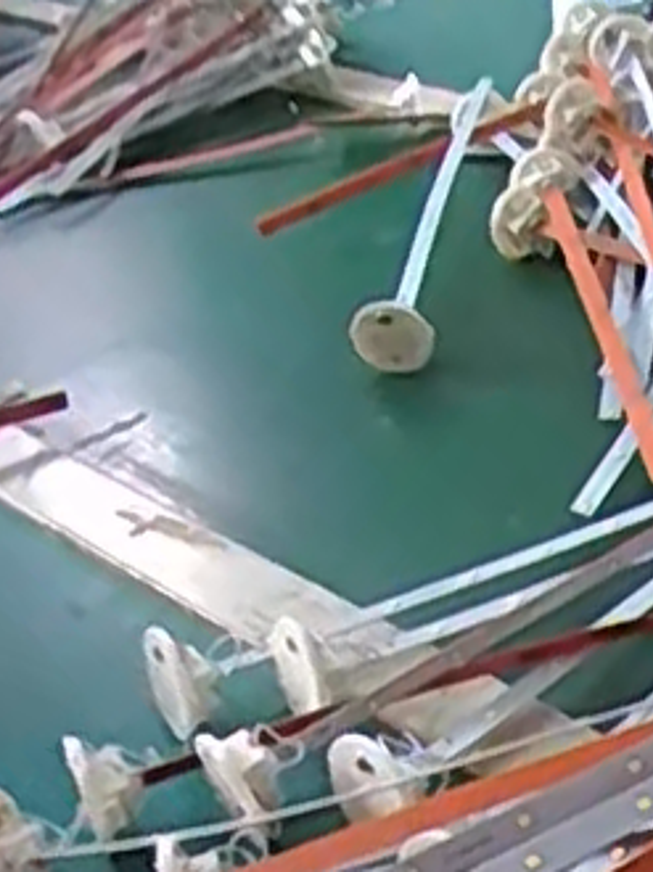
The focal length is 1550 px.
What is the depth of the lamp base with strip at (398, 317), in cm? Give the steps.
Opposite edges: (480, 80), (414, 372)
Real span ≈ 16.7 cm
Span in the image = √((480 - 414)² + (372 - 80)²) = 299 px
Distance = focal length · real span / span in the image = 1550 · 16.7 / 299 = 86.6 cm
